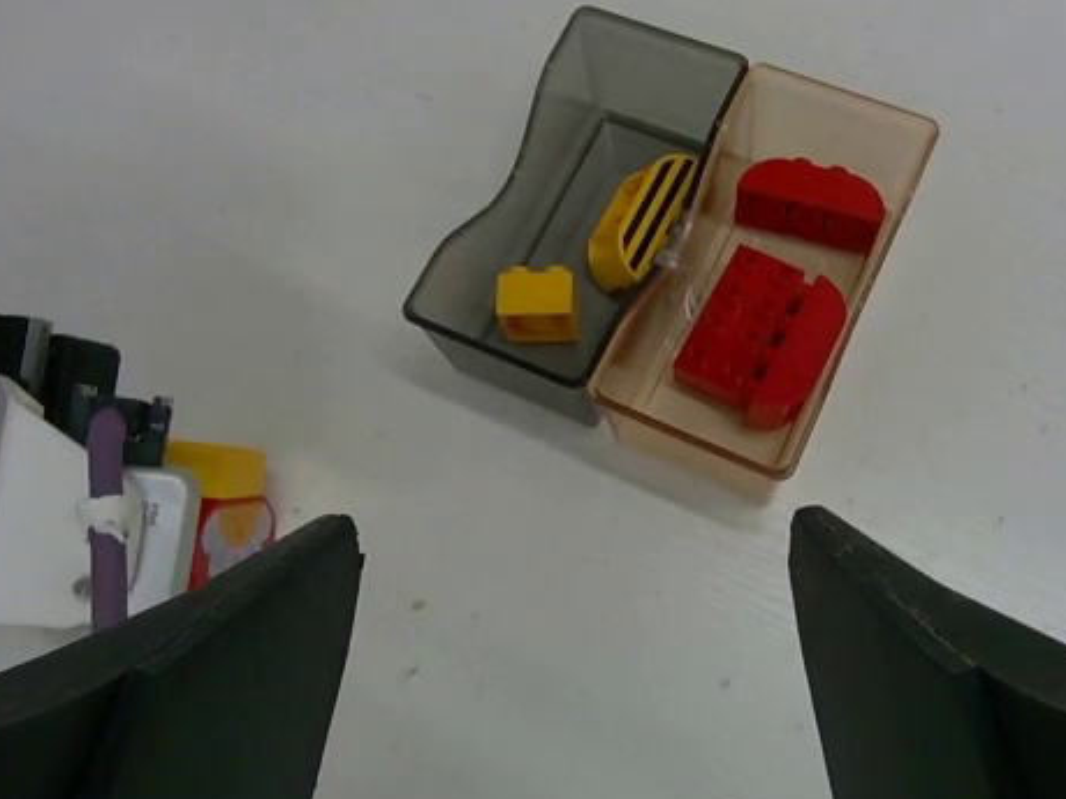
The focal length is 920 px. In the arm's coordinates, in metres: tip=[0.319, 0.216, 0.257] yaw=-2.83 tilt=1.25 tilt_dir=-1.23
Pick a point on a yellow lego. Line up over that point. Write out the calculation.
Yellow lego: pixel (536, 299)
Going straight down, the gripper lands at: (646, 673)
Error right in the image ≈ -0.040 m
Error up in the image ≈ 0.146 m
Image right, in the arm's axes = (cos(yaw), sin(yaw)) = (cos(-2.83), sin(-2.83)) = (-0.952, -0.307)
Image up, in the arm's axes = (-sin(yaw), cos(yaw)) = (0.307, -0.952)
Move = error right · image right + error up · image up = -0.040 · (-0.952, -0.307) + 0.146 · (0.307, -0.952) = (0.083, -0.127) m
Target = tip + move = (0.319, 0.216) + (0.083, -0.127) = (0.402, 0.089) m
Distance to move = √(0.083² + (-0.127)²) = 0.152 m
Already lined up (within 0.02 m)? 0.152 ≥ 0.02, so no
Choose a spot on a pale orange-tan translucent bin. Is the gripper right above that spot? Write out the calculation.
Pale orange-tan translucent bin: pixel (782, 114)
Going straight down, the gripper lands at: (646, 673)
Error right in the image ≈ 0.065 m
Error up in the image ≈ 0.220 m
Image right, in the arm's axes = (cos(yaw), sin(yaw)) = (cos(-2.83), sin(-2.83)) = (-0.952, -0.307)
Image up, in the arm's axes = (-sin(yaw), cos(yaw)) = (0.307, -0.952)
Move = error right · image right + error up · image up = 0.065 · (-0.952, -0.307) + 0.220 · (0.307, -0.952) = (0.006, -0.229) m
Target = tip + move = (0.319, 0.216) + (0.006, -0.229) = (0.325, -0.013) m
Distance to move = √(0.006² + (-0.229)²) = 0.229 m
Lined up (within 0.02 m)? 0.229 ≥ 0.02, so no
